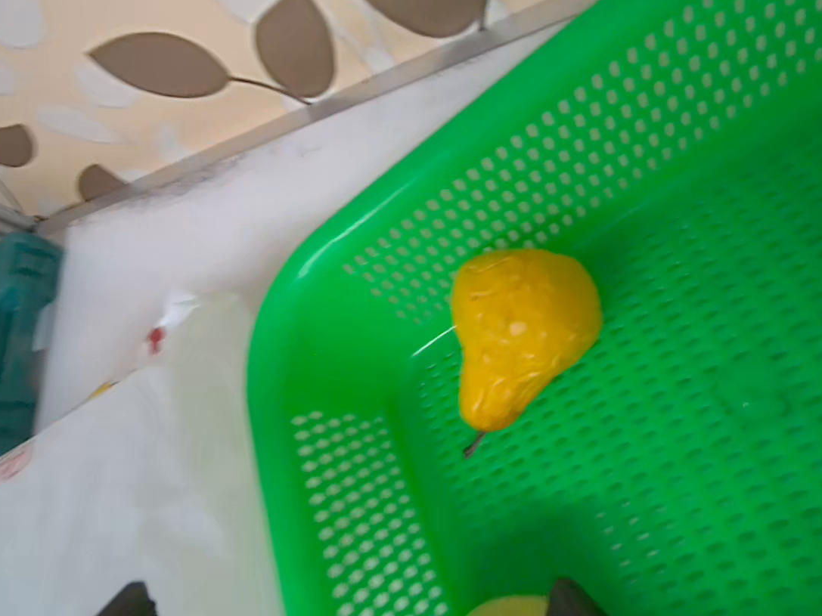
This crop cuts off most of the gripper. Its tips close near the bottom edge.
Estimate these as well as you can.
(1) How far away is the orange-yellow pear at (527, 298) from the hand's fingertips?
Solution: About 163 mm.
